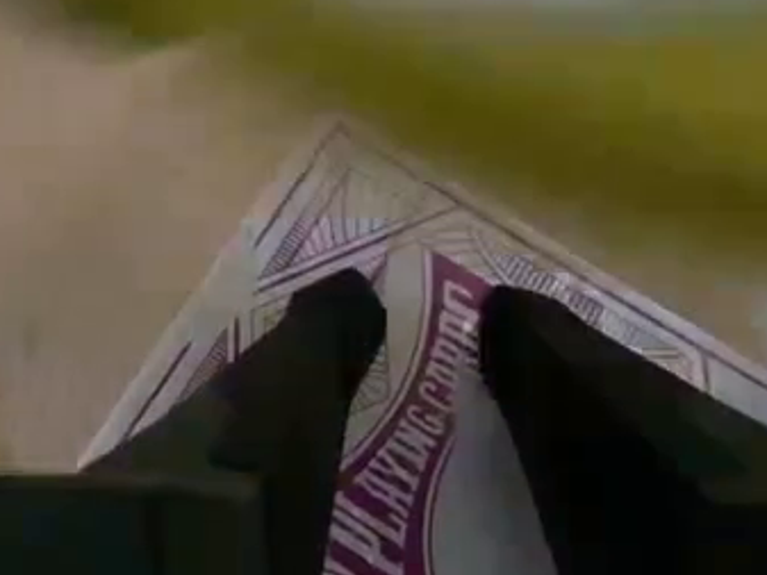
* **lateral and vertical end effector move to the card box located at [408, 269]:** Left: 0.2 centimetres, then up: 0.6 centimetres.
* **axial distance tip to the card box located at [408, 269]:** 0.5 centimetres.
